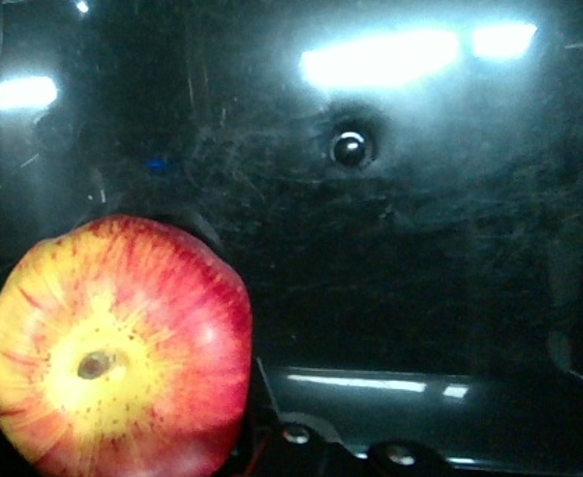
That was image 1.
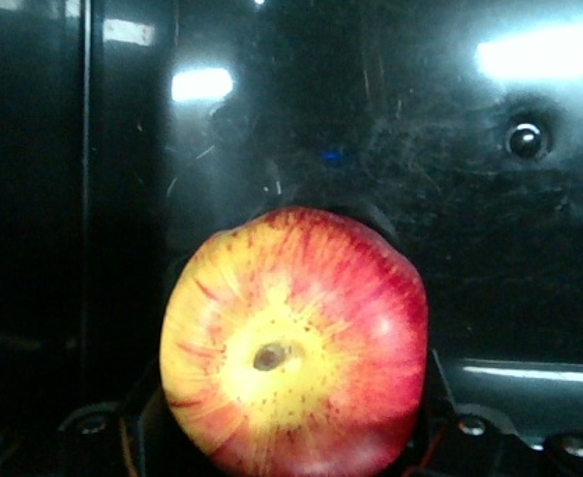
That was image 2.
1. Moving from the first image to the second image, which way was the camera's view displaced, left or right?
Left
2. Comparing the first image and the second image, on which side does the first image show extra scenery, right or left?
Right
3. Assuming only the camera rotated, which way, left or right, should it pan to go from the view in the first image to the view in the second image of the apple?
Left
